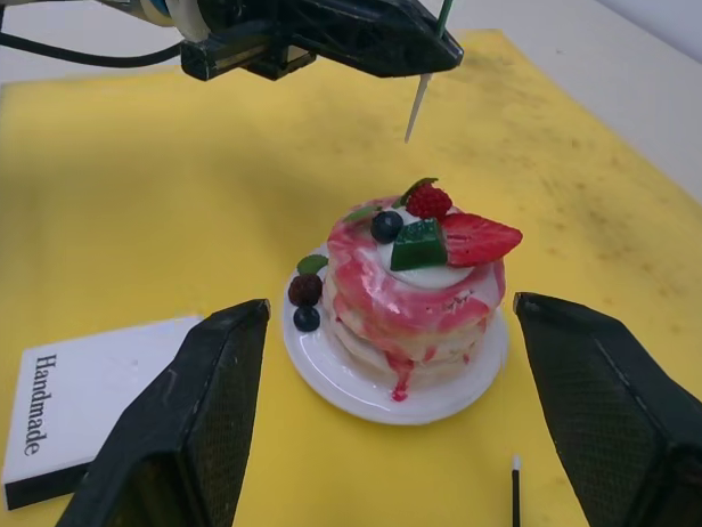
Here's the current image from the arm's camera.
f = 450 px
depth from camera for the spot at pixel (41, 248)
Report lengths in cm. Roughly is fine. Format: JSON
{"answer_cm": 27}
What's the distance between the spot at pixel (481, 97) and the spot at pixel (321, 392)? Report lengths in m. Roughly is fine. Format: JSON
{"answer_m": 0.34}
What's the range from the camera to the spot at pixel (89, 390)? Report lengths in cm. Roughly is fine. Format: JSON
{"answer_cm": 21}
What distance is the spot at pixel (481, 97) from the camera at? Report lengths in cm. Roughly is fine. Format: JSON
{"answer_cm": 43}
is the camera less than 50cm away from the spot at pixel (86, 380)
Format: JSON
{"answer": true}
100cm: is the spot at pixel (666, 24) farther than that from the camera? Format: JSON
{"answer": false}
